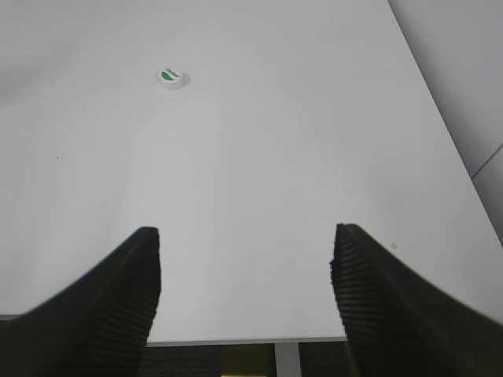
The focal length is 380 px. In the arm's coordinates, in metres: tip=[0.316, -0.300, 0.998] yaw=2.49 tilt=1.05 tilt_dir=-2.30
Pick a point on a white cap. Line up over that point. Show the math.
White cap: pixel (170, 78)
Spot straight below the gripper: (204, 375)
Gap right in the picture ~ -0.064 m
Gap up in the picture ~ 0.339 m
Picture right, in the arm's axes = (cos(yaw), sin(yaw)) = (cos(2.49), sin(2.49)) = (-0.795, 0.606)
Picture up, in the arm's axes = (-sin(yaw), cos(yaw)) = (-0.606, -0.795)
Move = gap right * picture right + gap up * picture up = -0.064 * (-0.795, 0.606) + 0.339 * (-0.606, -0.795) = (-0.155, -0.308) m
Target = tip + move = (0.316, -0.300) + (-0.155, -0.308) = (0.161, -0.608) m
Length of the move = sqrt((-0.155)**2 + (-0.308)**2) = 0.345 m
Lined up to begin with (within 0.02 m)? 0.345 >= 0.02, so no
